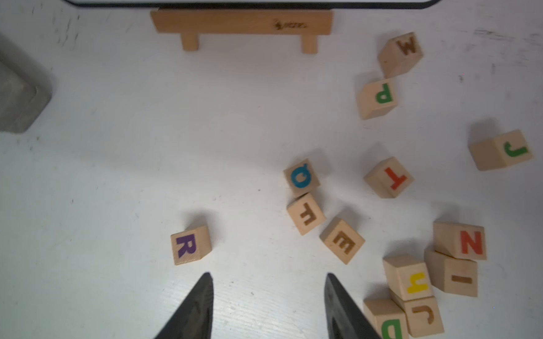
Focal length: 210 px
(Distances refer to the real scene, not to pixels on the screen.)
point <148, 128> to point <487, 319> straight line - 427 millimeters.
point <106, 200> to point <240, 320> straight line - 207 millimeters.
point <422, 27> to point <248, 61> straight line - 223 millimeters.
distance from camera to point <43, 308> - 240 millimeters.
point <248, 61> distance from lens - 266 millimeters.
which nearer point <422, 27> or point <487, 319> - Point <487, 319>.
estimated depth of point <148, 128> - 261 millimeters.
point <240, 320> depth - 229 millimeters.
